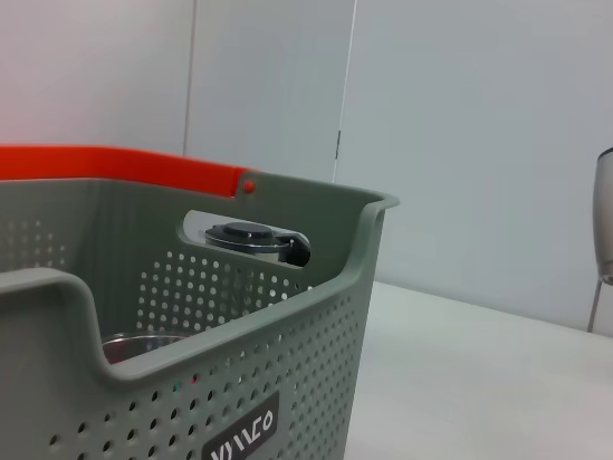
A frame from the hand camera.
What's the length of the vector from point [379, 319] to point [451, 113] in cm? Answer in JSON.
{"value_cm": 30.7}
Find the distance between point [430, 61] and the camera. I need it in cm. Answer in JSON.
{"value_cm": 92.4}
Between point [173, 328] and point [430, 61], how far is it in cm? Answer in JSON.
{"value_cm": 57.2}
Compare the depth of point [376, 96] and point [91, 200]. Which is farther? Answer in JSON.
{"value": "point [376, 96]"}
